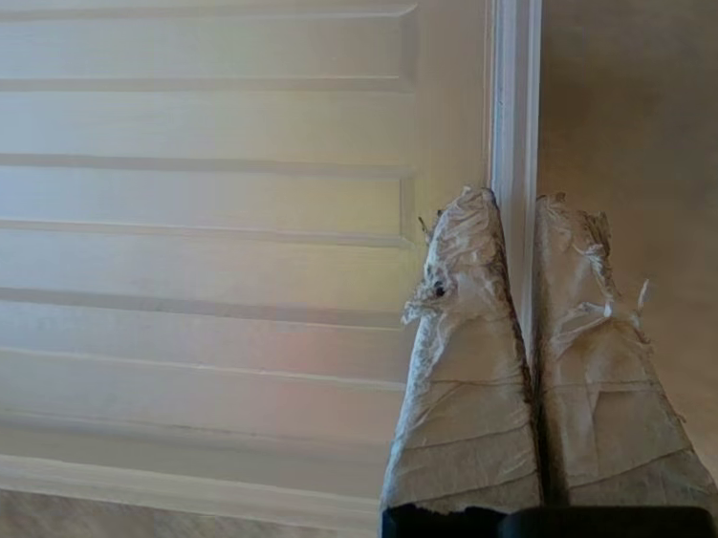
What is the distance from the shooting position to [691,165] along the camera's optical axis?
1.014 ft

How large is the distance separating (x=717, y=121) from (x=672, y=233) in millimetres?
65

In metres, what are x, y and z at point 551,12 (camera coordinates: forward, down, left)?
(0.320, -0.141, -0.105)

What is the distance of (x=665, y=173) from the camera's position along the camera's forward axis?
314mm

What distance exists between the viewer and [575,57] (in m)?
0.320

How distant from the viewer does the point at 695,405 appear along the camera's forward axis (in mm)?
333

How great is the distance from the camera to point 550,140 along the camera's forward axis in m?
0.334

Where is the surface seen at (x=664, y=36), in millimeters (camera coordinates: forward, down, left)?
(301, -124, -162)

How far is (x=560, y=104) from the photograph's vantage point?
328 millimetres

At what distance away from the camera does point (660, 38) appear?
0.992 feet

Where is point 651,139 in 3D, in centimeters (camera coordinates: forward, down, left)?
(31.4, -7.1, -16.0)

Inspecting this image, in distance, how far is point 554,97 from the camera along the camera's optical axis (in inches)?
12.92

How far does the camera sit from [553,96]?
328mm
